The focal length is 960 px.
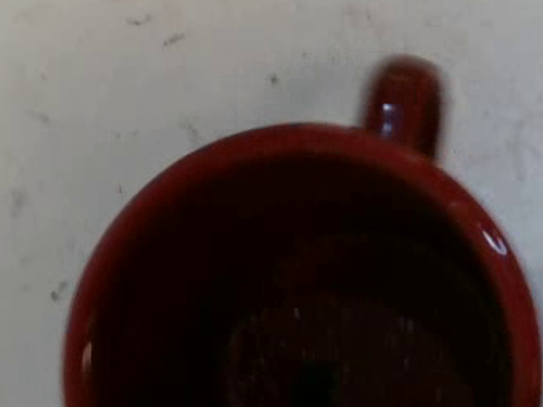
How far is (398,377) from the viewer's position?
0.247 m

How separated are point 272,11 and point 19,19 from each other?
0.085 metres

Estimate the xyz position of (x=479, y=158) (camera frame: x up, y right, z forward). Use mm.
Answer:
(13, 61, 279)

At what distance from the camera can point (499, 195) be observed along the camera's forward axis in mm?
276

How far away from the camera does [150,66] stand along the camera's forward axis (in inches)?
12.25

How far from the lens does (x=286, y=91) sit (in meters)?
0.298

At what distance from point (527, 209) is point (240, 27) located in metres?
0.106

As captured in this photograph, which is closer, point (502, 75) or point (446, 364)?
point (446, 364)

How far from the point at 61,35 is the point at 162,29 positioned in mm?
34

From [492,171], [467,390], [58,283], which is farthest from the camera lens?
[58,283]

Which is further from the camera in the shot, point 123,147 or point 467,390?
point 123,147

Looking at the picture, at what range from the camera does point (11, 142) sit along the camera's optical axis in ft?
1.045

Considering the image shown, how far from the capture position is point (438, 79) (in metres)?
0.279

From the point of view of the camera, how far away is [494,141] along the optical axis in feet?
0.914

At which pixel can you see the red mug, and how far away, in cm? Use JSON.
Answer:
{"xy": [309, 310], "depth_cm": 25.2}

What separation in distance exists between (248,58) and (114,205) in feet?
0.204

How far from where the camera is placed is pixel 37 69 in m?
0.321

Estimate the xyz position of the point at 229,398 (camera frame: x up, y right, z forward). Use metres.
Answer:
(-0.051, -0.011, 0.252)
